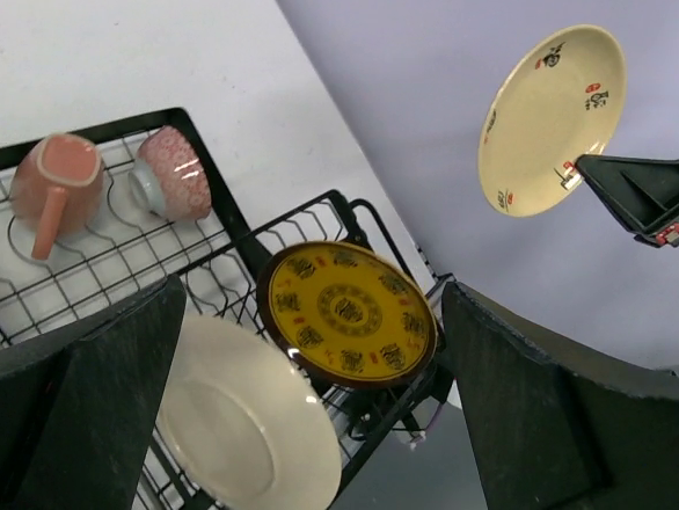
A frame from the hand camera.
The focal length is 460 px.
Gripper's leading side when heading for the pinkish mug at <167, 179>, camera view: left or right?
Left.

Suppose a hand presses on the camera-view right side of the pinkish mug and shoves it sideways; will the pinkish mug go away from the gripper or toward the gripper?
Away from the gripper.

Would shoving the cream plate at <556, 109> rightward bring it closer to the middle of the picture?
No.

